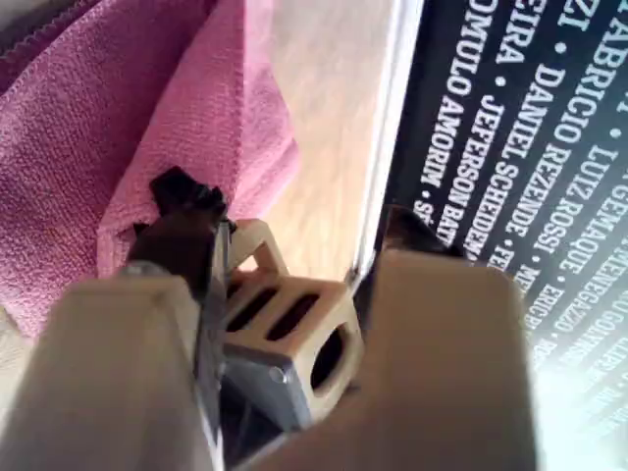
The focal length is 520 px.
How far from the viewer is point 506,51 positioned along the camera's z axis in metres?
0.535

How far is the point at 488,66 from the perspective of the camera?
1.830ft

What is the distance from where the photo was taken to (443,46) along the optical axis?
56.3 centimetres

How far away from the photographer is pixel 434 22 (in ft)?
1.795

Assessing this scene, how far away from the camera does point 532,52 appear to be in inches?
20.57

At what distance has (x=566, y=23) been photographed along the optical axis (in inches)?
19.06

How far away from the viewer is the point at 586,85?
0.520 metres

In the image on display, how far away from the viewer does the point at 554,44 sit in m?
0.505
